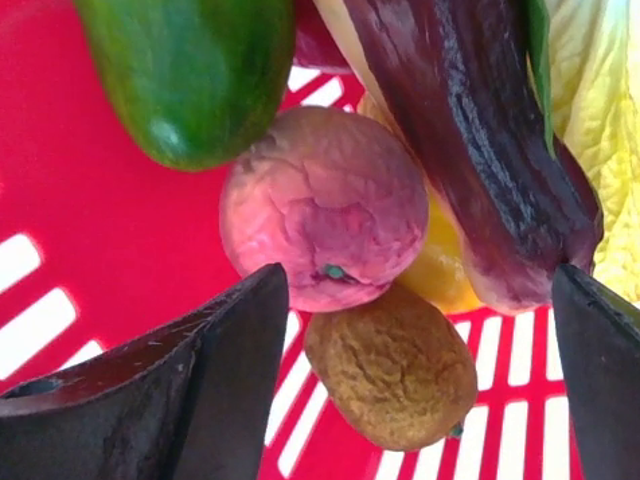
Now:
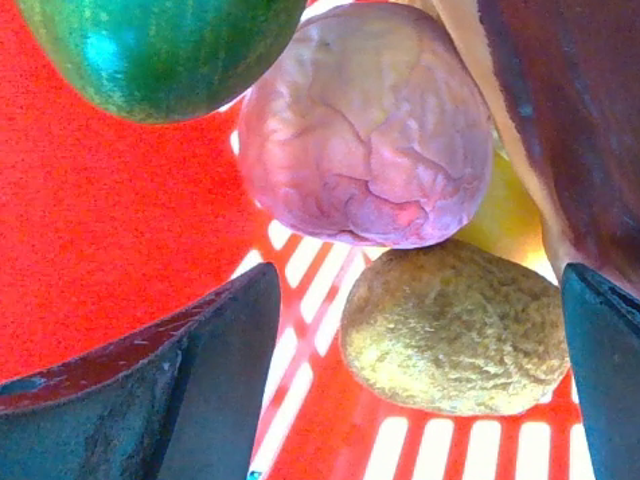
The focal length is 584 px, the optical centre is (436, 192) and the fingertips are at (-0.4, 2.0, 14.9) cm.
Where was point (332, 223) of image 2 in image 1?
[300, 245]
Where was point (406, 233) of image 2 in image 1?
[364, 240]
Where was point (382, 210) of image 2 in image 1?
[333, 220]
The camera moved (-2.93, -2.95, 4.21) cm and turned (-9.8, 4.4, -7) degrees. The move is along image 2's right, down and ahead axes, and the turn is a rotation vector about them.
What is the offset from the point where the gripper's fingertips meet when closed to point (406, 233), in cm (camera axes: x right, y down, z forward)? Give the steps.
Match in image 1: (364, 240)
Lens distortion: small
Without the rotation = (364, 240) rotated by (9.8, -4.4, 7) degrees = (319, 128)
Parallax in y = 128 - 233 = -105 px
Pixels from centre = 128 - 192 = -64 px
Depth = (focal length * move down - pixels from centre * move ahead) / parallax = (584 * (-2.95) - (-64) * 4.21) / (-105) = (-1722.8 - (-269.44)) / (-105) = -1453.36 / (-105) = 13.8 cm
Right of the camera = (x - centre x) * depth / focal length = (406 - 436) * 13.8 / 584 = -0.7 cm
Down from the camera = (y - centre y) * depth / focal length = (233 - 192) * 13.8 / 584 = 1.0 cm
From the fingertips = (right, down, depth) - fingertips = (-0.7, 1.0, 13.8) - (-0.4, 2.0, 14.9) = (-0.3, -1.0, -1.1) cm
Would closing now pinch that exact spot? maybe
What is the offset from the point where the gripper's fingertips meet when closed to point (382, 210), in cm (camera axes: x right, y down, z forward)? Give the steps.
Match in image 1: (333, 220)
Lens distortion: small
Without the rotation = (333, 220) rotated by (9.8, -4.4, 7) degrees = (288, 104)
Parallax in y = 104 - 210 = -106 px
Pixels from centre = 104 - 192 = -88 px
Depth = (focal length * move down - pixels from centre * move ahead) / parallax = (584 * (-2.95) - (-88) * 4.21) / (-106) = (-1722.8 - (-370.48)) / (-106) = -1352.32 / (-106) = 12.8 cm
Right of the camera = (x - centre x) * depth / focal length = (382 - 436) * 12.8 / 584 = -1.2 cm
Down from the camera = (y - centre y) * depth / focal length = (210 - 192) * 12.8 / 584 = 0.4 cm
From the fingertips = (right, down, depth) - fingertips = (-1.2, 0.4, 12.8) - (-0.4, 2.0, 14.9) = (-0.8, -1.6, -2.1) cm
Would closing now pinch that exact spot? no
